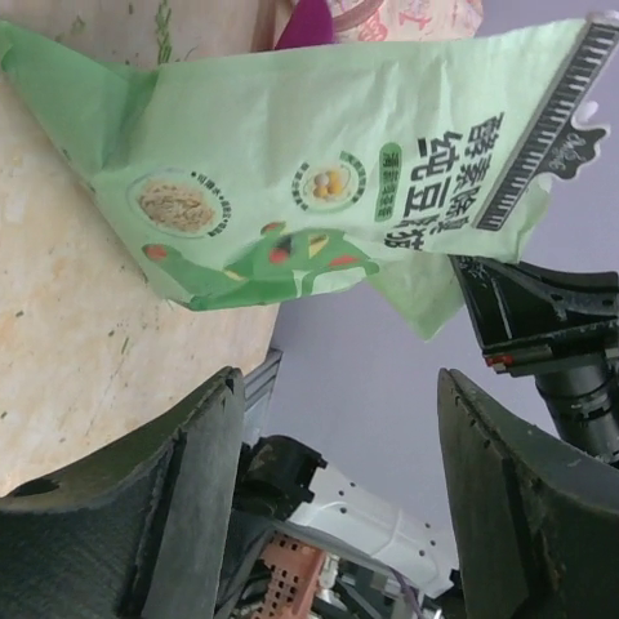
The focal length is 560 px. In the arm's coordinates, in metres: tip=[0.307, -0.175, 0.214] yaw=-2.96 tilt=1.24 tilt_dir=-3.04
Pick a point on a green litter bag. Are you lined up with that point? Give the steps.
Green litter bag: pixel (295, 170)
Spot straight below the gripper: left of the picture
Offset right in the picture ≈ 0.122 m
Offset up in the picture ≈ -0.043 m
Picture right, in the arm's axes = (cos(yaw), sin(yaw)) = (cos(-2.96), sin(-2.96)) = (-0.984, -0.181)
Picture up, in the arm's axes = (-sin(yaw), cos(yaw)) = (0.181, -0.984)
Move = offset right * picture right + offset up * picture up = 0.122 * (-0.984, -0.181) + (-0.043) * (0.181, -0.984) = (-0.128, 0.020) m
Goal = tip + move = (0.307, -0.175) + (-0.128, 0.020) = (0.179, -0.155) m
Distance to move = sqrt((-0.128)^2 + 0.020^2) = 0.130 m
Lined up (within 0.02 m)? 0.130 >= 0.02, so no
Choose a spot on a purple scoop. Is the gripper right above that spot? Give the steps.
Purple scoop: pixel (310, 31)
Spot straight below the gripper: left of the picture
Offset right in the picture ≈ 0.378 m
Offset up in the picture ≈ -0.118 m
Picture right, in the arm's axes = (cos(yaw), sin(yaw)) = (cos(-2.96), sin(-2.96)) = (-0.984, -0.181)
Picture up, in the arm's axes = (-sin(yaw), cos(yaw)) = (0.181, -0.984)
Move = offset right * picture right + offset up * picture up = 0.378 * (-0.984, -0.181) + (-0.118) * (0.181, -0.984) = (-0.393, 0.048) m
Goal = tip + move = (0.307, -0.175) + (-0.393, 0.048) = (-0.086, -0.127) m
Distance to move = sqrt((-0.393)^2 + 0.048^2) = 0.396 m
Lined up (within 0.02 m)? 0.396 >= 0.02, so no
